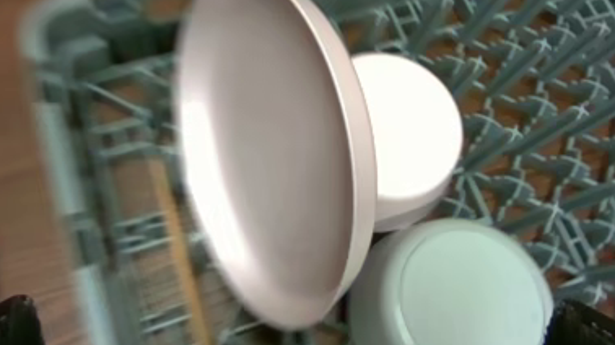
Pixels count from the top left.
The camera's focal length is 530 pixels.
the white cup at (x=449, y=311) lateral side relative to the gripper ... Right.
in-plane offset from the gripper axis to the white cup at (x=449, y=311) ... 8.3 cm to the right, then 13.2 cm down.
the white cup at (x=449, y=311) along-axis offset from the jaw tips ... 14.4 cm.
